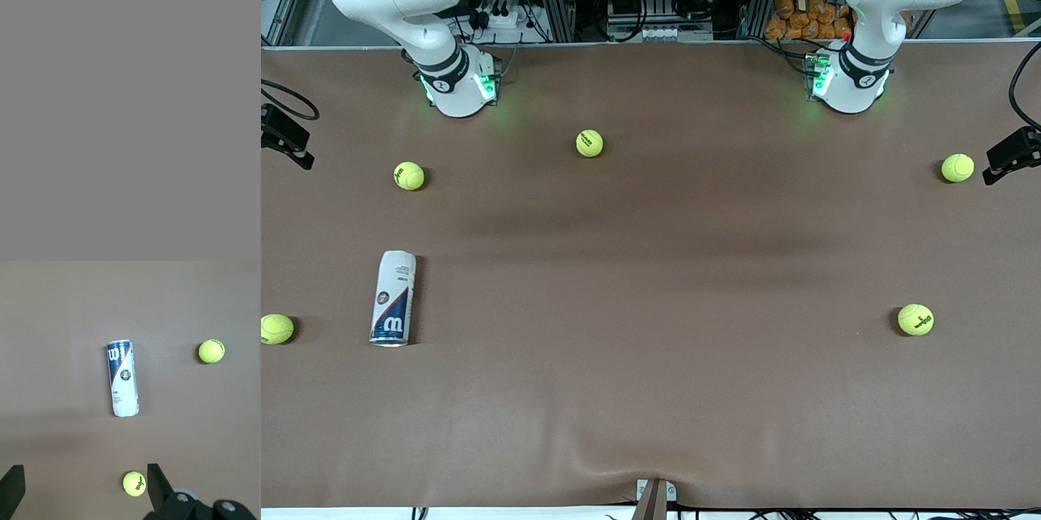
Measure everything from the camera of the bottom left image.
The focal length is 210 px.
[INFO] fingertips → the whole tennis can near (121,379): 42.4 centimetres
